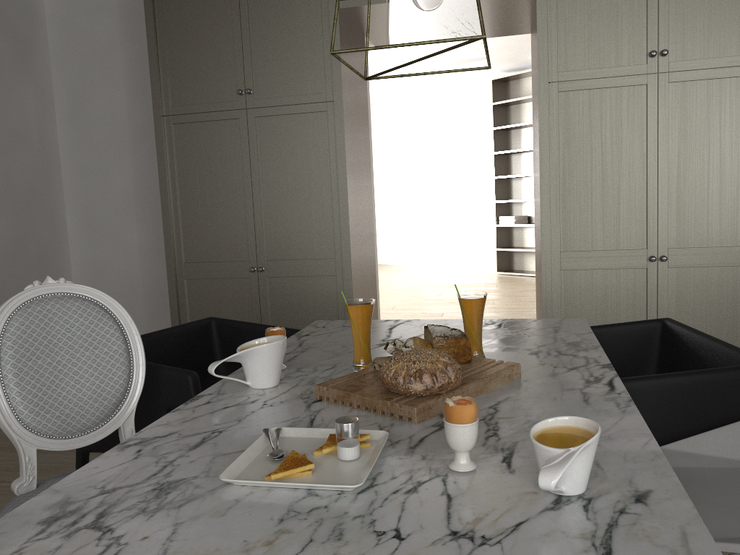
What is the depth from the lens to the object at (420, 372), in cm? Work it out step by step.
Opposite edges: (380, 372), (461, 372)
Real span across the view ≈ 15.6 cm
Apparent span = 461 - 380 = 81 px
Focal length ≈ 640 px
Distance from the camera = focal length · real span / apparent span = 640 · 15.6 / 81 = 123.3 cm
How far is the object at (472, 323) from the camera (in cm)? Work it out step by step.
Opposite edges: (472, 291), (472, 356)
Real span across the view ≈ 15.2 cm
Apparent span = 356 - 291 = 65 px
Distance from the camera = focal length · real span / apparent span = 640 · 15.2 / 65 = 149.7 cm
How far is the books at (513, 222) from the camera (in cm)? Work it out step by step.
Opposite edges: (497, 224), (528, 222)
Real span across the view ≈ 37.8 cm
Apparent span = √((528 - 497)² + (224 - 222)²) = 31 px
Distance from the camera = focal length · real span / apparent span = 640 · 37.8 / 31 = 780.4 cm
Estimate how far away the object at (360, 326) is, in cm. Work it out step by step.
Opposite edges: (342, 291), (354, 369)
Real span across the view ≈ 18.3 cm
Apparent span = √((354 - 342)² + (369 - 291)²) = 79 px
Distance from the camera = focal length · real span / apparent span = 640 · 18.3 / 79 = 148.3 cm
